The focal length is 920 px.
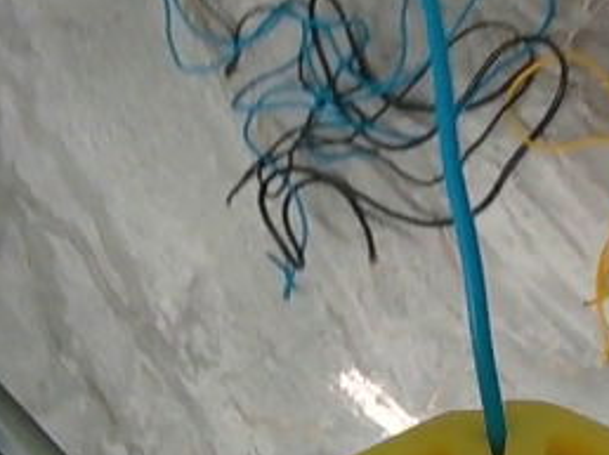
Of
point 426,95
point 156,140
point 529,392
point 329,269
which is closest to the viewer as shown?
point 529,392

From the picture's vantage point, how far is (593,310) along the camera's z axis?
31.9 cm

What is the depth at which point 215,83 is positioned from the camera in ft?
1.381

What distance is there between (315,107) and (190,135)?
2.70 inches

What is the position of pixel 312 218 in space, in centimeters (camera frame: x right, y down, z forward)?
(0.4, -0.4, 38.8)

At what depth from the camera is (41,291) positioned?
47.5 cm

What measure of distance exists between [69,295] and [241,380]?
107 millimetres

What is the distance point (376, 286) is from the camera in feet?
1.214

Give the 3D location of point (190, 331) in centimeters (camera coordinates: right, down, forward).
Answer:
(-4.7, 4.3, 42.2)

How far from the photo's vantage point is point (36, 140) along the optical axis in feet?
1.586

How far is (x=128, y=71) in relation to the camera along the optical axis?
0.451 metres

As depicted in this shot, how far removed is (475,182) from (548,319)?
0.191 ft

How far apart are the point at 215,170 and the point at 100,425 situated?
12.6 centimetres

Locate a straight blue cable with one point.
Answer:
(452,175)

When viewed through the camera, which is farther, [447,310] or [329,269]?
[329,269]

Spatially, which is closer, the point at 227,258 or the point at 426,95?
the point at 426,95

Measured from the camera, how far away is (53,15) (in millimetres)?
483

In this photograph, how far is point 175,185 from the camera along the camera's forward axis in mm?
431
